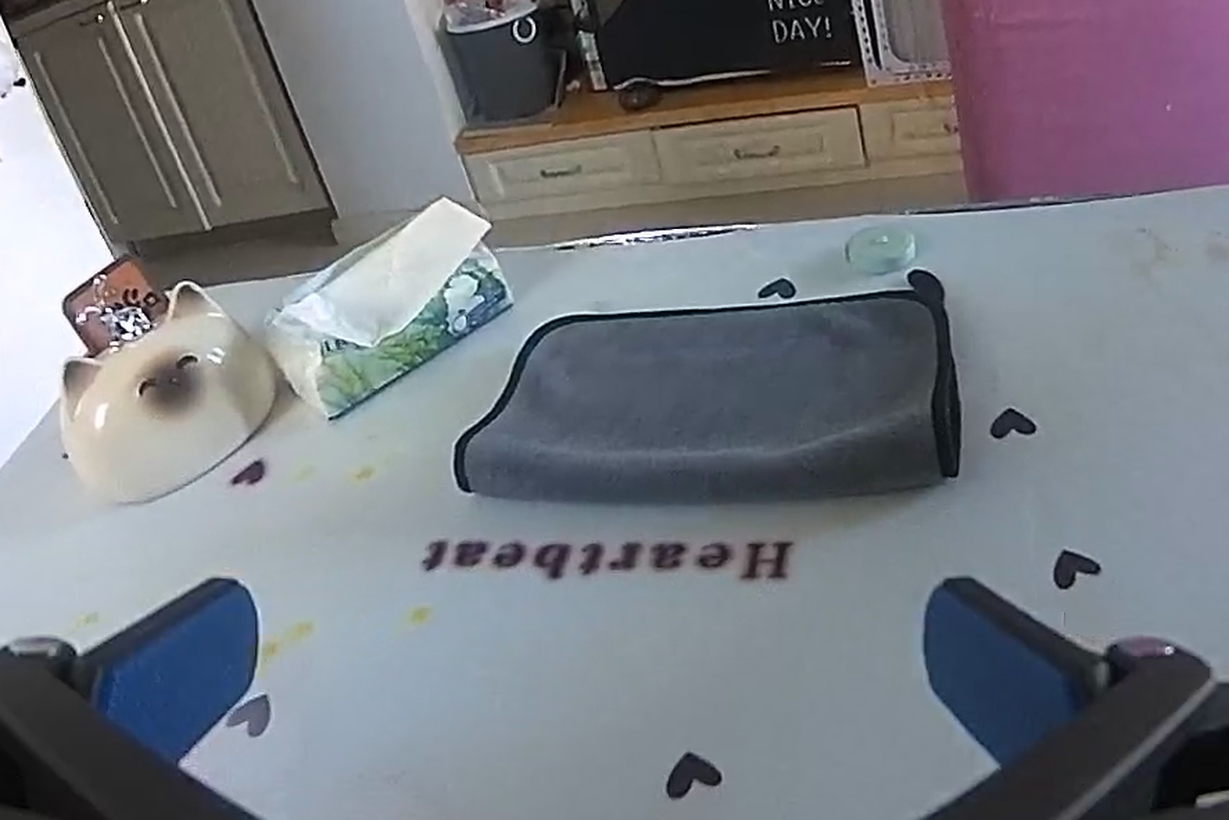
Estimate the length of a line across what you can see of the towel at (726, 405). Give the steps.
Real size ~ 29.8 cm
Endpoints: (459, 439), (956, 376)
Size in the image = sqrt((956 - 459)**2 + (439 - 376)**2) = 501 px
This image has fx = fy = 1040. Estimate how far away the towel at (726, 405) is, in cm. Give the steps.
Depth = focal length * real size / size in the image = 1040 * 29.8 / 501 = 61.9 cm
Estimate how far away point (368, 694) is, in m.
0.522
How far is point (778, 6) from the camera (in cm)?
217.4
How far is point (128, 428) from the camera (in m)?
0.690
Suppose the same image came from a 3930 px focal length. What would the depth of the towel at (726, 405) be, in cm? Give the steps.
Depth = focal length * real size / size in the image = 3930 * 29.8 / 501 = 233.8 cm
